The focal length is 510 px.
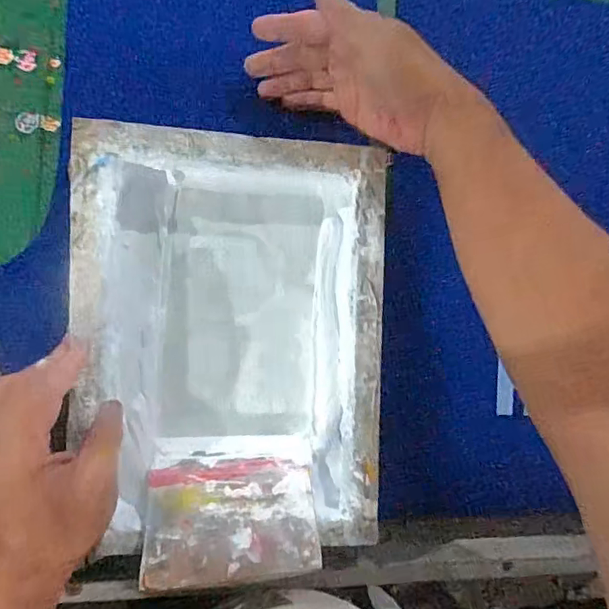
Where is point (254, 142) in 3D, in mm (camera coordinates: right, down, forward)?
(-40, -129, 407)

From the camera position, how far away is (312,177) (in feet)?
1.377

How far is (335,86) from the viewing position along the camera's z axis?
0.436m

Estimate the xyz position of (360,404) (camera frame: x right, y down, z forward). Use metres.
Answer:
(0.046, 0.082, 0.419)

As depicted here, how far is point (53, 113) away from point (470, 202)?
34.6 cm

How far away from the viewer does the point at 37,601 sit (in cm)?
32.9

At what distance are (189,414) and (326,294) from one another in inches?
6.23

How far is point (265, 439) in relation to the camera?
44.6cm

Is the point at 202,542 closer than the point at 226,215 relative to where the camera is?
Yes

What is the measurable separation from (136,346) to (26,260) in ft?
0.368

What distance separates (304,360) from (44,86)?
32.0cm

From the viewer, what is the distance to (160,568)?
35.3 centimetres

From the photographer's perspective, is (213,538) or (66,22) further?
(66,22)

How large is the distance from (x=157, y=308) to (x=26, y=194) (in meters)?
0.141

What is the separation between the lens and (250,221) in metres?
0.445

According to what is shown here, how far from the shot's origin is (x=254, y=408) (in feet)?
1.470

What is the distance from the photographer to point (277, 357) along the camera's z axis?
0.452 m

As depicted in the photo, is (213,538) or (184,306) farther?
(184,306)

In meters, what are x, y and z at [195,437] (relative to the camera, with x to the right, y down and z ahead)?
(-0.093, 0.113, 0.435)

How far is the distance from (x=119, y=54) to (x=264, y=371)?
0.301 m

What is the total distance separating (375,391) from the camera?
418mm
